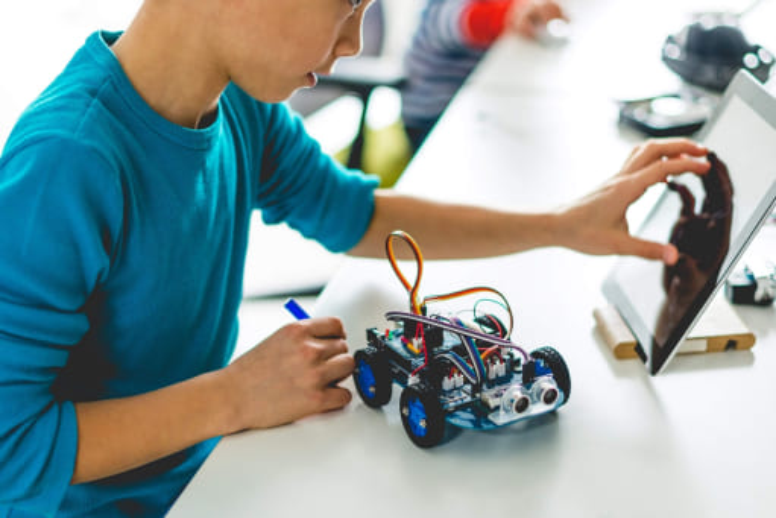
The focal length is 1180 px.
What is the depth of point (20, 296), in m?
1.035
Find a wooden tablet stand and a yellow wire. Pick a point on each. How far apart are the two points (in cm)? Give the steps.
Wooden tablet stand: at (697, 341), depth ≈ 119.1 cm
Yellow wire: at (397, 268), depth ≈ 116.5 cm
Offset in the image plane ≈ 31.3 cm
Depth offset = 119.1 − 116.5 = 2.6 cm
Distance = √(offset in the image plane² + depth offset²) = √(31.3² + 2.6²) = 31.4 cm
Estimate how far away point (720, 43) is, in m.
1.733
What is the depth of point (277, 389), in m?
1.110
